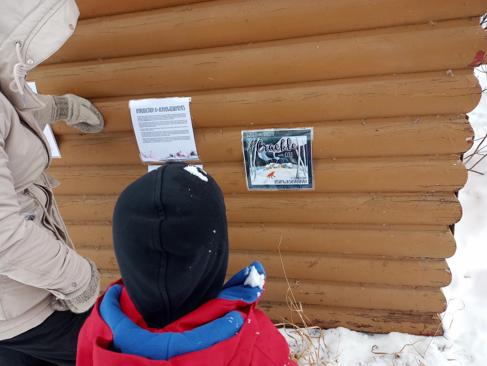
What would you say the width of the black knit hat near (171,241) is?
18.3 cm

Nearer to camera: the hood drawstring cord, or the white paper sign near (47,129)?
the hood drawstring cord

Depth of the black knit hat near (171,241) from the viewer?
51.4 cm

Judging from the image, how far is the hood drawstring cord near (19,73) from the white paper sign near (47,129)?
48.4 cm

If you measured straight from the gray knit mitten near (80,294) to the black knit hat near (171,241) with a ruler, what would you get?
46.8 cm

